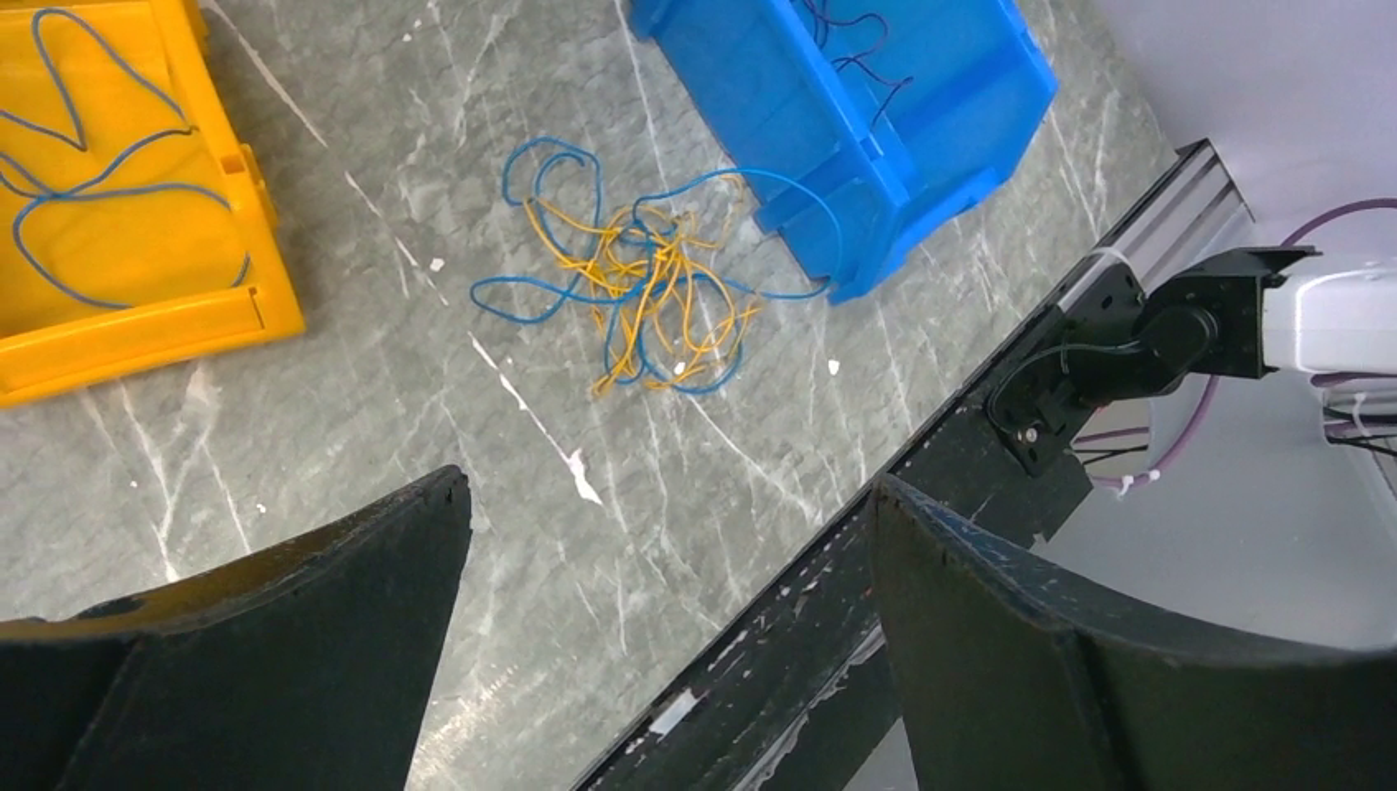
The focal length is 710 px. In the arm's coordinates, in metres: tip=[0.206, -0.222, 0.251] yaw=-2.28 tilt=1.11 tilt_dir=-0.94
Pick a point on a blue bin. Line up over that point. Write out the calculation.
Blue bin: at (953, 45)
Spot straight below the gripper: (494, 503)
Error right in the image ≈ 0.240 m
Error up in the image ≈ 0.278 m
Image right, in the arm's axes = (cos(yaw), sin(yaw)) = (cos(-2.28), sin(-2.28)) = (-0.651, -0.759)
Image up, in the arm's axes = (-sin(yaw), cos(yaw)) = (0.759, -0.651)
Move = error right * image right + error up * image up = 0.240 * (-0.651, -0.759) + 0.278 * (0.759, -0.651) = (0.055, -0.363) m
New position = tip + move = (0.206, -0.222) + (0.055, -0.363) = (0.261, -0.585) m
Distance to move = sqrt(0.055^2 + (-0.363)^2) = 0.367 m
Already lined up (within 0.02 m)? 0.367 >= 0.02, so no
